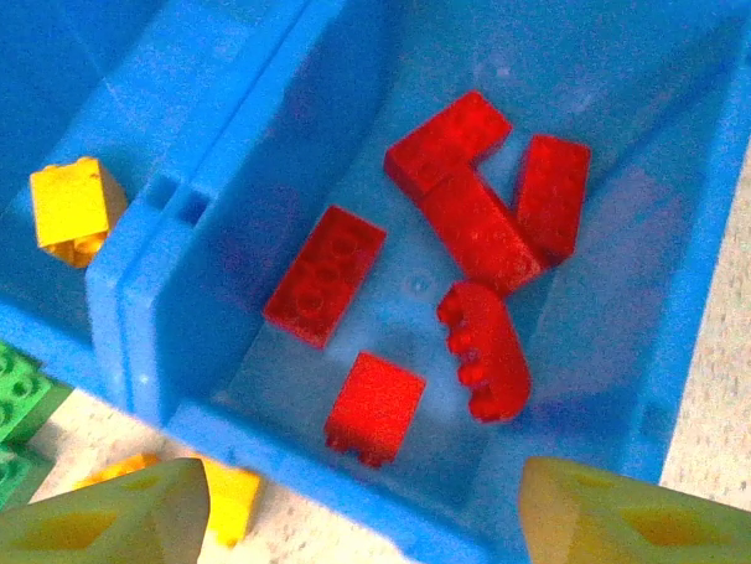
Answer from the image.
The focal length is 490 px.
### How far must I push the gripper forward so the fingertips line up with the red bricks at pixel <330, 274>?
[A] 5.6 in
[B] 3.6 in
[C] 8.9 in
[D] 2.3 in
A

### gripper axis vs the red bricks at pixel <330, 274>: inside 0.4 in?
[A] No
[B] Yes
A

